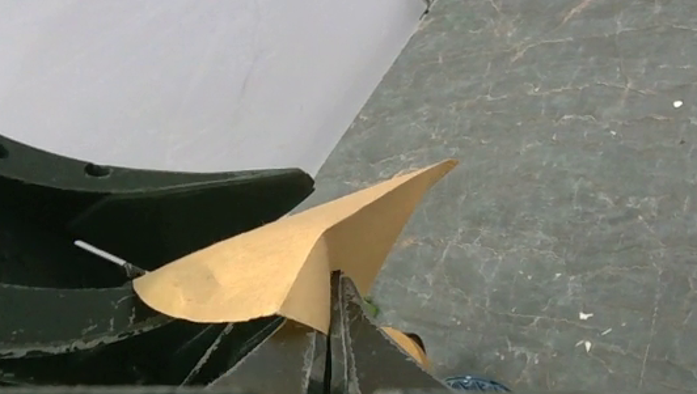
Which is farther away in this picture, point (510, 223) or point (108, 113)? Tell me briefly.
It's point (108, 113).
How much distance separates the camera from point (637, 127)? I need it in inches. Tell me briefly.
Roughly 19.9 in from the viewpoint.
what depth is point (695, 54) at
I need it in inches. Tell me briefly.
It's roughly 19.9 in from the lens.
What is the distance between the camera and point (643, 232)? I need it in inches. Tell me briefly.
Roughly 17.7 in from the viewpoint.
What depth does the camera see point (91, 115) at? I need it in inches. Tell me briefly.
That's 30.2 in.
